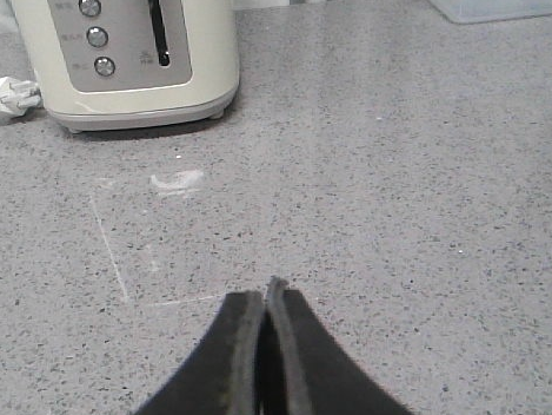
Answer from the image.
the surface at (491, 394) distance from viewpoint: 10.1 in.
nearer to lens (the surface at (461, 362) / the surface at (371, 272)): The surface at (461, 362).
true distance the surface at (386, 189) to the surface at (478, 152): 3.0 in.
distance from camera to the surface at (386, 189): 14.7 in.
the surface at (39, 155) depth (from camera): 16.8 in.
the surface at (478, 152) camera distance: 15.8 in.
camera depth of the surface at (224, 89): 16.8 in.
